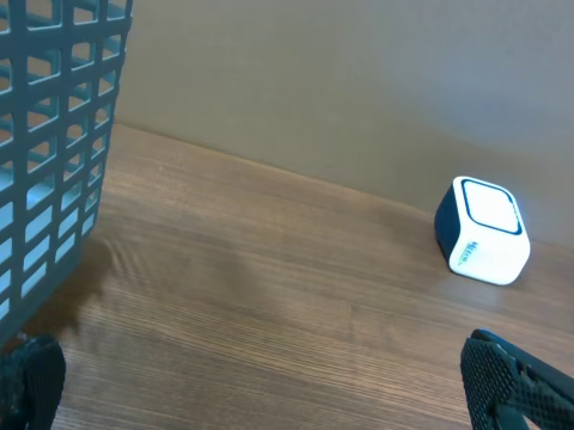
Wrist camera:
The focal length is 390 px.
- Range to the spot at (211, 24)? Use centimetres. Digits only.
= 54
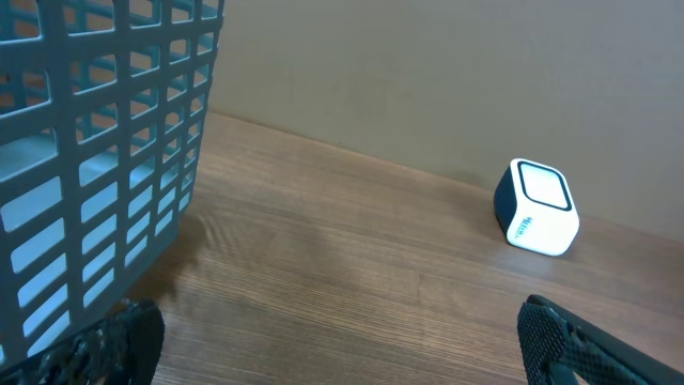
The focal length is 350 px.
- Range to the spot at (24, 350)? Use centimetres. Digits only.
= 16
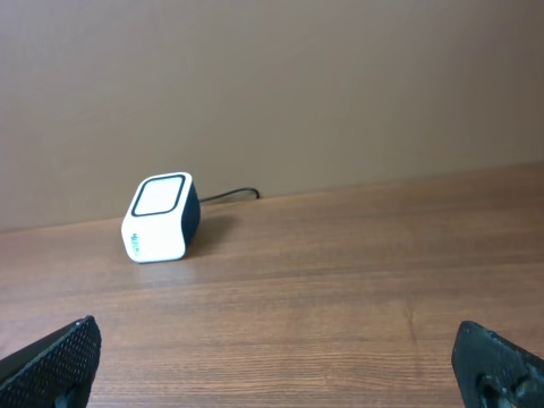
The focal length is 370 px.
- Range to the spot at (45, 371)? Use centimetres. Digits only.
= 7
